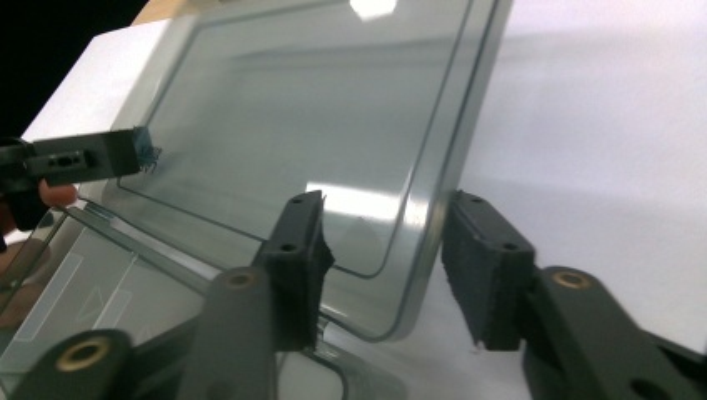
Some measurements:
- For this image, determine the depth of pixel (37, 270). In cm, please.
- 18.4 cm
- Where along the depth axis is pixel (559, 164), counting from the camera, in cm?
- 11.5 cm
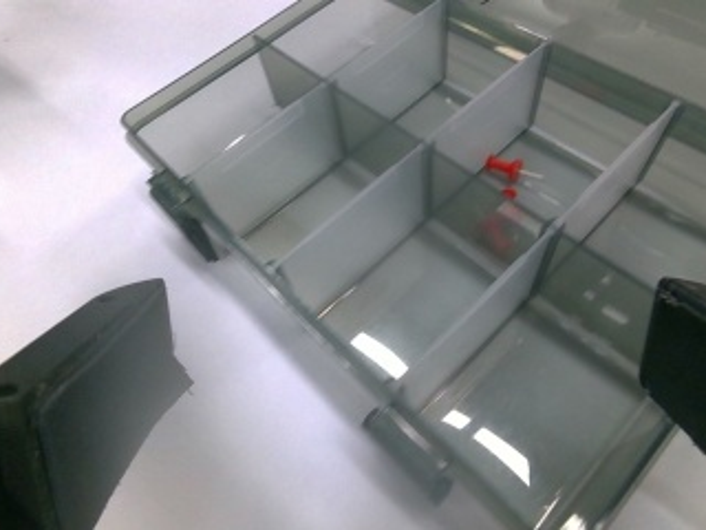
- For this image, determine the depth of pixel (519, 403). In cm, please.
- 14.7 cm
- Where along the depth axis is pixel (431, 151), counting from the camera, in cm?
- 15.3 cm
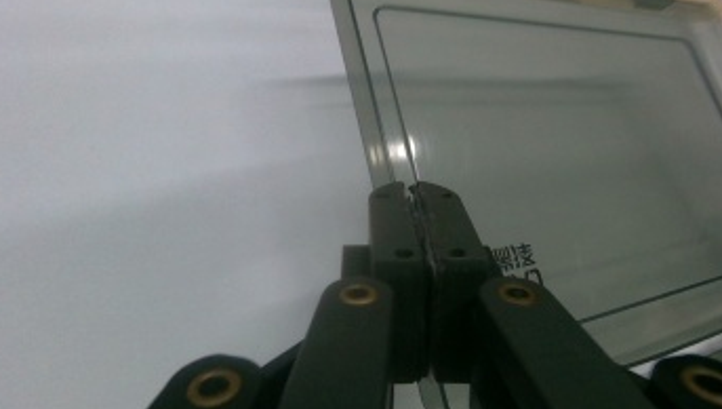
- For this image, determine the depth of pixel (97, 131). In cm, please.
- 13.6 cm
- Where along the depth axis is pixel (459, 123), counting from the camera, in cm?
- 16.4 cm
